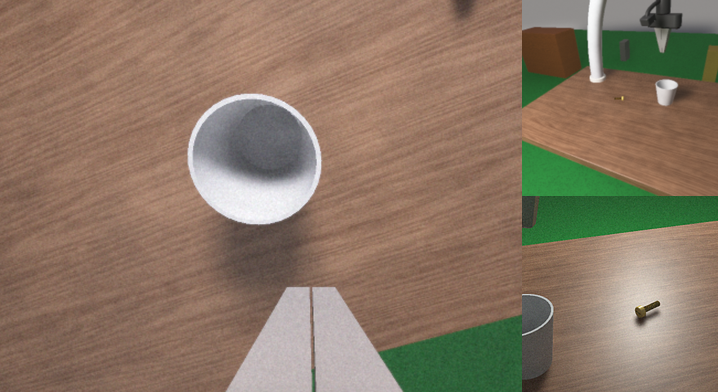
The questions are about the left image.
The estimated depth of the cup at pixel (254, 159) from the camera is 33.2 cm.
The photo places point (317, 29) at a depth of 29.3 cm.
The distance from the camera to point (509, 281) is 34.0 cm.
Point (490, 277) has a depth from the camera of 34.1 cm.
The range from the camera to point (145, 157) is 35.1 cm.
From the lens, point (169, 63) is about 31.9 cm away.
